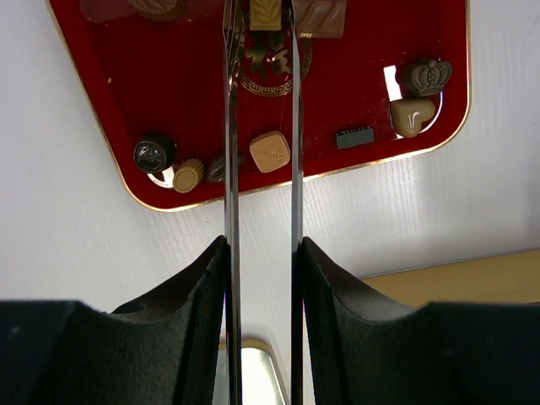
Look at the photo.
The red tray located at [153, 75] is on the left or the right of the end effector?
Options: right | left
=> left
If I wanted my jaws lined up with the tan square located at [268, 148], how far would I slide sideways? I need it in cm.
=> Right by 0.3 cm
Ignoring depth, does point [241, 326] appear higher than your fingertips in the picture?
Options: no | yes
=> no
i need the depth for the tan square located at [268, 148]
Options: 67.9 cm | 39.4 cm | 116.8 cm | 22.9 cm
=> 22.9 cm
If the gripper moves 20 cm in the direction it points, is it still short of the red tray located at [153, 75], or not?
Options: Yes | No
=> No
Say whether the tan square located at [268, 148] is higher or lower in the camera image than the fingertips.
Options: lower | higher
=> higher
